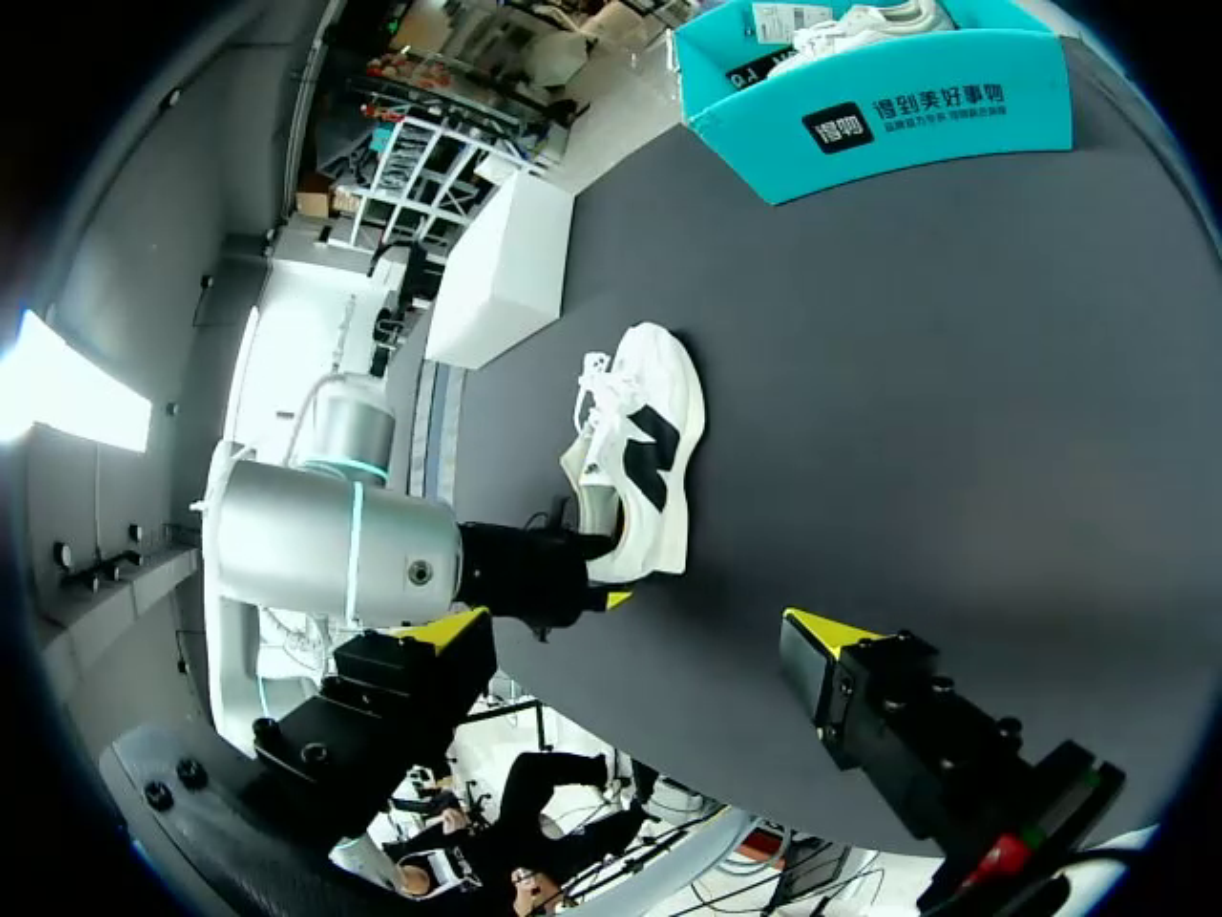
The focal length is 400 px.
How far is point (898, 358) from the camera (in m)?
0.28
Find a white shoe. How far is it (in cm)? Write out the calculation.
Position in the image: (642, 428)
Edge pixels: (614, 582), (648, 324)
Span in pixels = √((648 − 614)² + (582 − 324)²) = 260 px
Real span ≈ 27.9 cm
Depth = focal length × real span / span in pixels = 400 × 27.9 / 260 = 42.9 cm
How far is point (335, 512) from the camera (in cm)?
19.8
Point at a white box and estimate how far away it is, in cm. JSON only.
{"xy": [503, 281], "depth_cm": 57.3}
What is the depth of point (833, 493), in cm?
31.8
